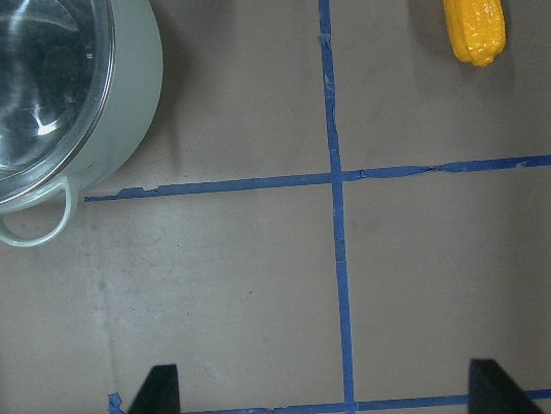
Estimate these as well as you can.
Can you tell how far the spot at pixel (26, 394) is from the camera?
Depth: 50.4 centimetres.
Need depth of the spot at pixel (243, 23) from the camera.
Close to 44.1 centimetres.
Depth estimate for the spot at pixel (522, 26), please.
Maybe 43.0 centimetres.
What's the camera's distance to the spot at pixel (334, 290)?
Looks like 47.4 centimetres.
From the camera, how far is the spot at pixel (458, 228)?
Maybe 45.9 centimetres.
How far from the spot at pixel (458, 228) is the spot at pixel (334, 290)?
I get 13.6 centimetres.
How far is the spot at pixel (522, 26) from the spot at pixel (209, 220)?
34.8 centimetres
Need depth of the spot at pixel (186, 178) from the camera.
Roughly 46.4 centimetres from the viewpoint.
